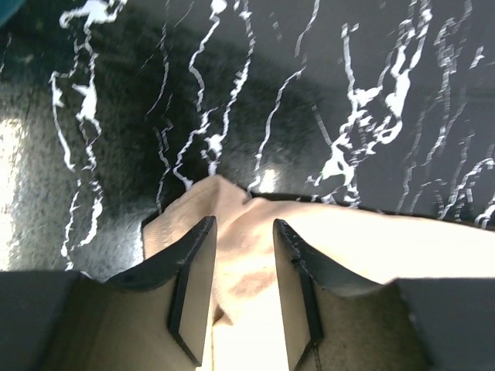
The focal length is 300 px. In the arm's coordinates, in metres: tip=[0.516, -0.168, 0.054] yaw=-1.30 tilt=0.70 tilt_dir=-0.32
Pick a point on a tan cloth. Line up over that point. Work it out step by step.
Tan cloth: at (384, 247)
Spot straight below the gripper: (222, 207)
Gap right in the picture ≈ 0.146 m
Gap up in the picture ≈ -0.059 m
Picture right, in the arm's axes = (cos(yaw), sin(yaw)) = (cos(-1.30), sin(-1.30)) = (0.267, -0.964)
Picture up, in the arm's axes = (-sin(yaw), cos(yaw)) = (0.964, 0.267)
Move = gap right × picture right + gap up × picture up = 0.146 × (0.267, -0.964) + (-0.059) × (0.964, 0.267) = (-0.018, -0.156) m
Goal = tip + move = (0.516, -0.168) + (-0.018, -0.156) = (0.498, -0.324) m
Length of the move = √((-0.018)² + (-0.156)²) = 0.157 m
Already lined up (within 0.02 m)? 0.157 ≥ 0.02, so no
